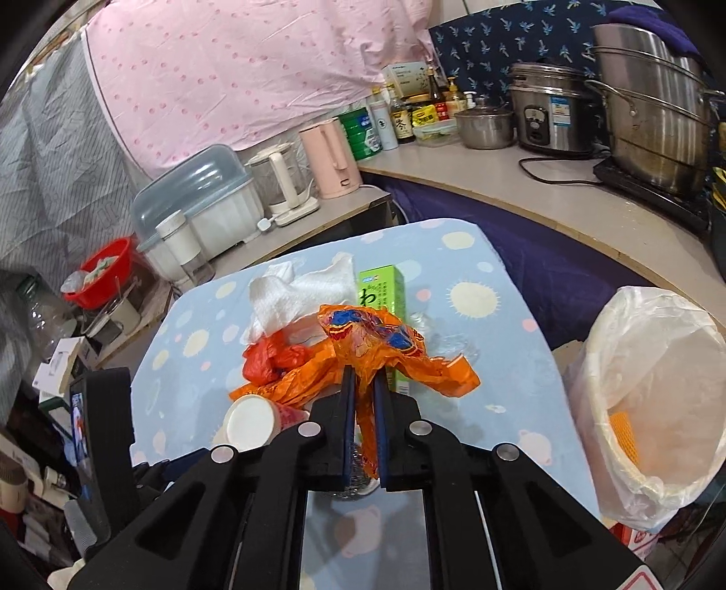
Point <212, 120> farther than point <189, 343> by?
The difference in camera distance, point <212, 120> minus point <189, 343>, is 0.239 m.
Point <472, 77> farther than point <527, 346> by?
The difference in camera distance, point <472, 77> minus point <527, 346>, is 0.548 m.
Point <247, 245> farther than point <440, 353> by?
The difference in camera distance, point <247, 245> minus point <440, 353>, is 0.460 m.
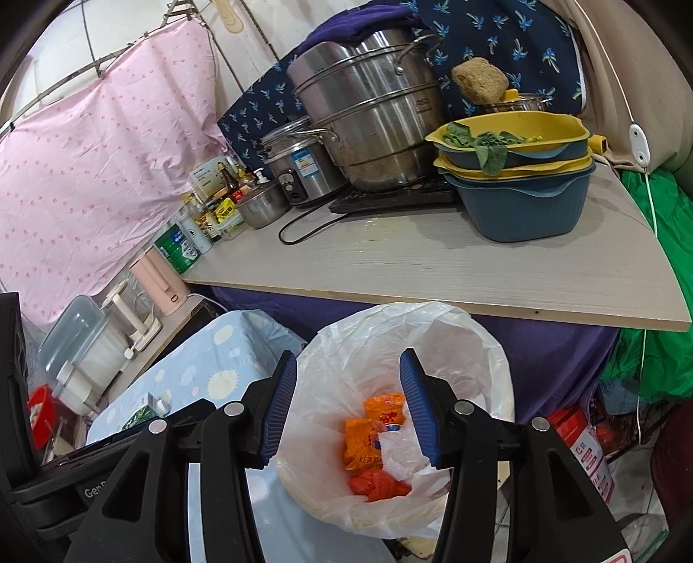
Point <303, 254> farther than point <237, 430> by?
The difference in camera distance, point <303, 254> minus point <237, 430>, is 0.461 m.
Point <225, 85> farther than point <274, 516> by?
The difference in camera distance, point <225, 85> minus point <274, 516>, is 0.742 m.
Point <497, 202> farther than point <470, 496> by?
The difference in camera distance, point <497, 202> minus point <470, 496>, is 0.216 m.
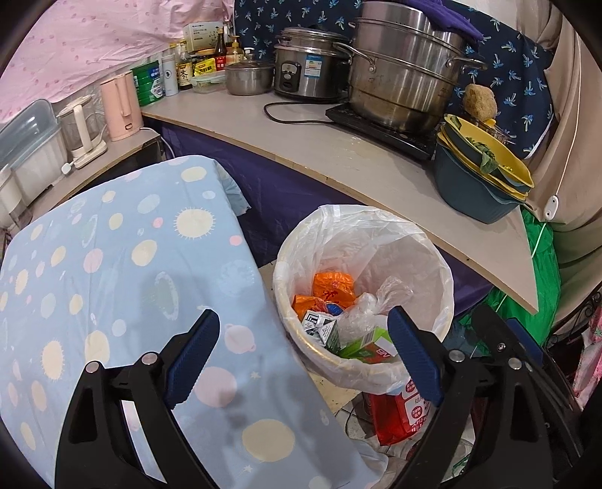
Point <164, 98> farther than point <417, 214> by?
The difference in camera distance, point <164, 98> minus point <417, 214>, is 0.340 m.
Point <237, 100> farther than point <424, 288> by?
The difference in camera distance, point <237, 100> minus point <424, 288>, is 0.306 m.
